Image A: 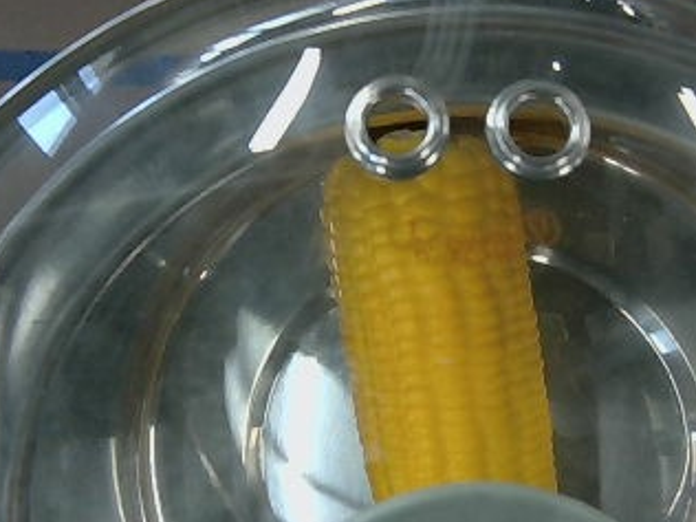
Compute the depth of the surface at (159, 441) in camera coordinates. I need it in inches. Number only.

10.4

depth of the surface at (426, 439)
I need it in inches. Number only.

9.2

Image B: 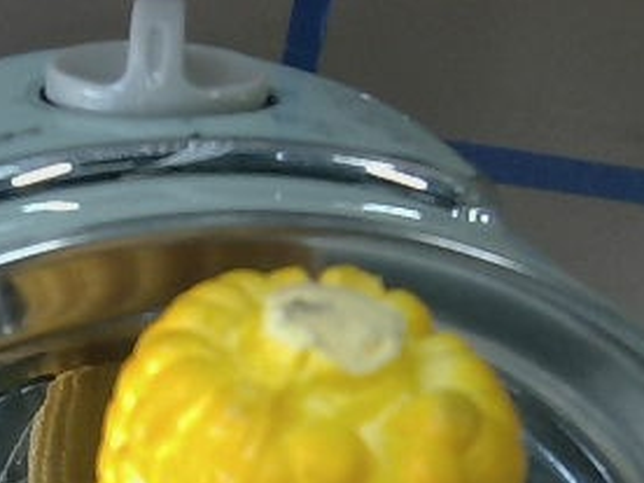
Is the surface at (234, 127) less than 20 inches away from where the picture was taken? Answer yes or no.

Yes

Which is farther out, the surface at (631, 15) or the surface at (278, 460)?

surface at (631, 15)

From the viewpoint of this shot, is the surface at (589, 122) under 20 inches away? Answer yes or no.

Yes

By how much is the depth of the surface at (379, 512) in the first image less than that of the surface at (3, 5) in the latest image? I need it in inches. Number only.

4.1

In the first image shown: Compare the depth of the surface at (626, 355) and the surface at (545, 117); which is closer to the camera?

surface at (545, 117)

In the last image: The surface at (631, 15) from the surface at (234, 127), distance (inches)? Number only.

7.0

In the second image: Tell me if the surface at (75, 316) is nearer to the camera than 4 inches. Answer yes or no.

No

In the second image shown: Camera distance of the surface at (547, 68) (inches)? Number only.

12.4

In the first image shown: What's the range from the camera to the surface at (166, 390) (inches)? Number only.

10.3

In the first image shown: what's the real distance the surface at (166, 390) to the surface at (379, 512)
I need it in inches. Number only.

4.5

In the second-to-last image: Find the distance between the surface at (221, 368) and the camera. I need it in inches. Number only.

10.7

